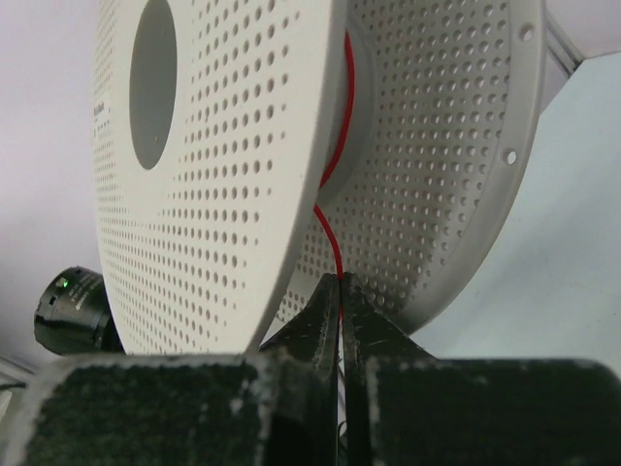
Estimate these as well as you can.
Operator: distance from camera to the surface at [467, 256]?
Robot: Maybe 11.4cm.
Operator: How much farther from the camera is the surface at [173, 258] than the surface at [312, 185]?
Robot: by 4.9cm
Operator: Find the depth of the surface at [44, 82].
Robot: The camera is 61.8cm from the surface at [44, 82].
